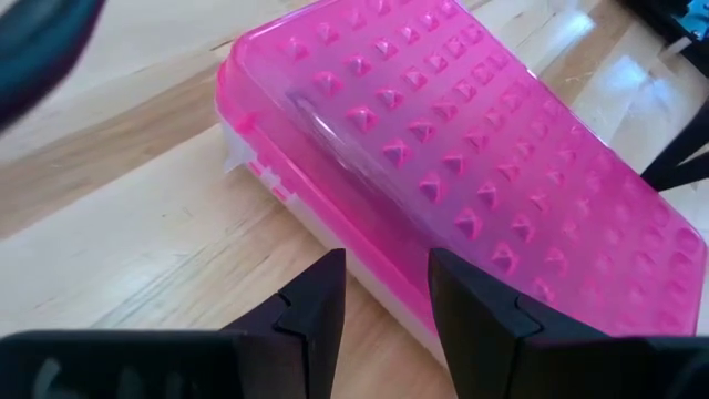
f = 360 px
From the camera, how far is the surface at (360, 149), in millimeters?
116
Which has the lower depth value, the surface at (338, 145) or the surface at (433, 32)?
surface at (338, 145)
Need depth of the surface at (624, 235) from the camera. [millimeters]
148
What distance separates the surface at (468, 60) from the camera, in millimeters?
155
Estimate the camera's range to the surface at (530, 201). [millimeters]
136
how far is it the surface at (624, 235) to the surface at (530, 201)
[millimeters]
49
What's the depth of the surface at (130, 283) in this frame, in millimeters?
135
